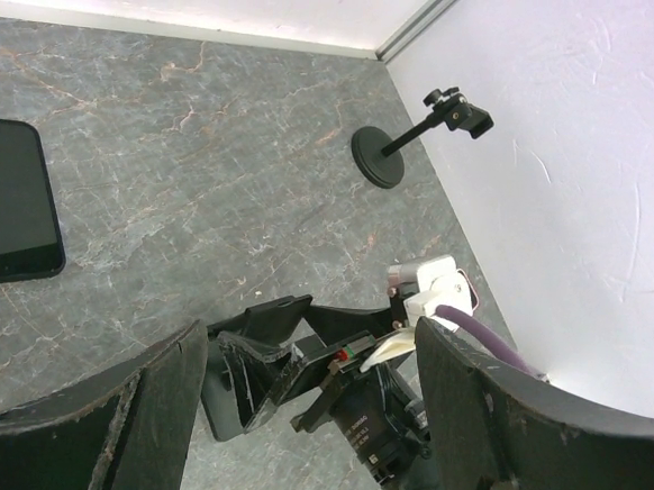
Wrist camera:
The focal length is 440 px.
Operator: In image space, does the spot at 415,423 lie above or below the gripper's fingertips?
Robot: Below
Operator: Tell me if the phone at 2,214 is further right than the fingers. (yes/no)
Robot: No
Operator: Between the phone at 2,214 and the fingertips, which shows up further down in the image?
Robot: The fingertips
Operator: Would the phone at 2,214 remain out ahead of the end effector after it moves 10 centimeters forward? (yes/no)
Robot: Yes
